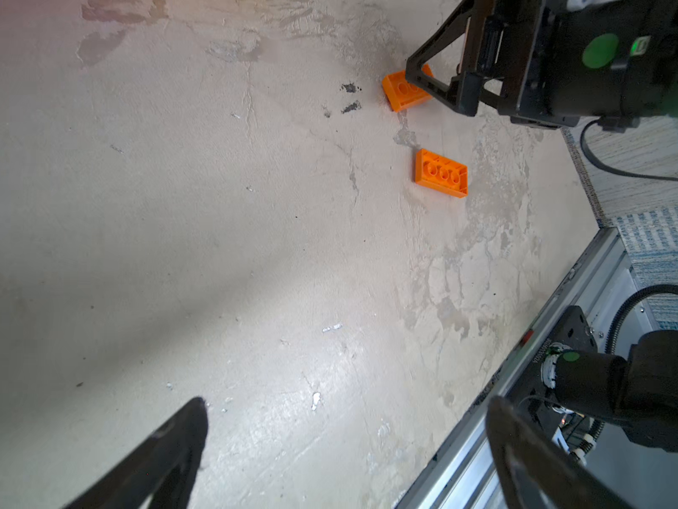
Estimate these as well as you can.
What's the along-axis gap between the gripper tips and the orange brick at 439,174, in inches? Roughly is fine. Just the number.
9

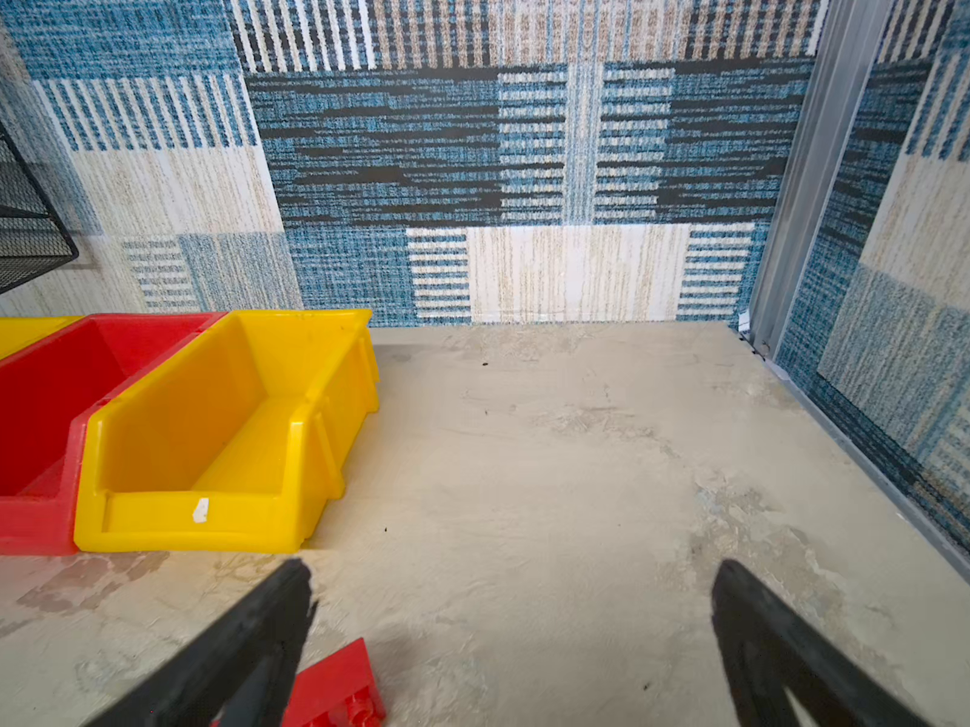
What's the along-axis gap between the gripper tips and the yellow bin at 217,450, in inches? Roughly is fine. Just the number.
7

